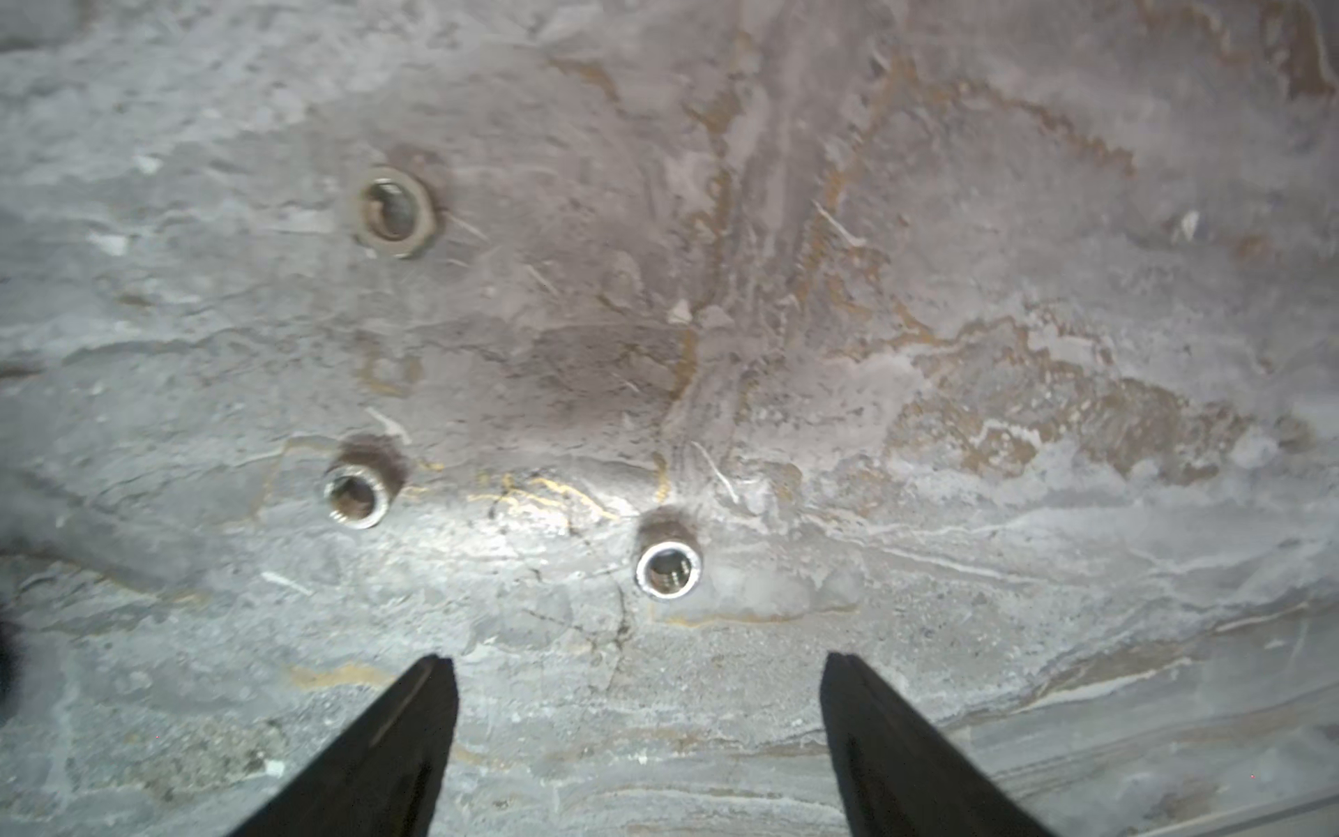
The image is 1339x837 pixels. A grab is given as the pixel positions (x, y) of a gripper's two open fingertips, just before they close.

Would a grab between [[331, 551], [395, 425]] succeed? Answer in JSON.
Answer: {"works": true}

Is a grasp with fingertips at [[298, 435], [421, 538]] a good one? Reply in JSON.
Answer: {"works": true}

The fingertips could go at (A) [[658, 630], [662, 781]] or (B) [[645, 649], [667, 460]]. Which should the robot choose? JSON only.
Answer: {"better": "B", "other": "misses"}

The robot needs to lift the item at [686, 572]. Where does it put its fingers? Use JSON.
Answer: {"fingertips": [[597, 580], [734, 539]]}

